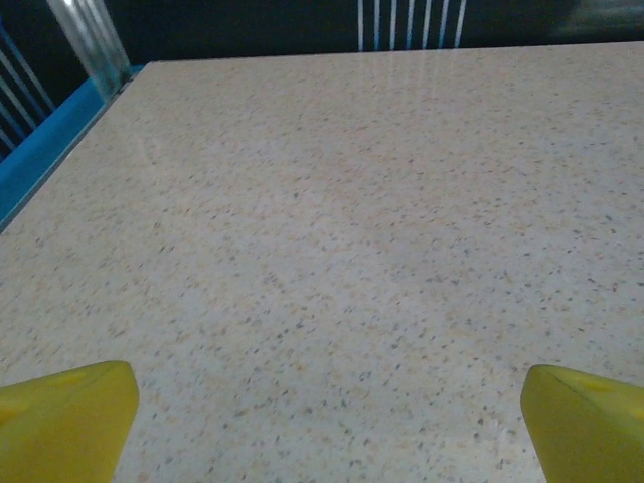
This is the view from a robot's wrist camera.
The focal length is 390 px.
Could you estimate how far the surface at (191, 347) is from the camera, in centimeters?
approx. 21.8 centimeters
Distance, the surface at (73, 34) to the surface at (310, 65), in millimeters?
approx. 287 millimeters
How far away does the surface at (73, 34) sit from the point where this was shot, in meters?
approx. 0.463 meters
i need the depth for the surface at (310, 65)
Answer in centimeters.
approx. 44.9 centimeters
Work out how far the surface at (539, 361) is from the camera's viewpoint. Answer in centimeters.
approx. 19.5 centimeters
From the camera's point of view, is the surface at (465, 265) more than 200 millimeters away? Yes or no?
yes
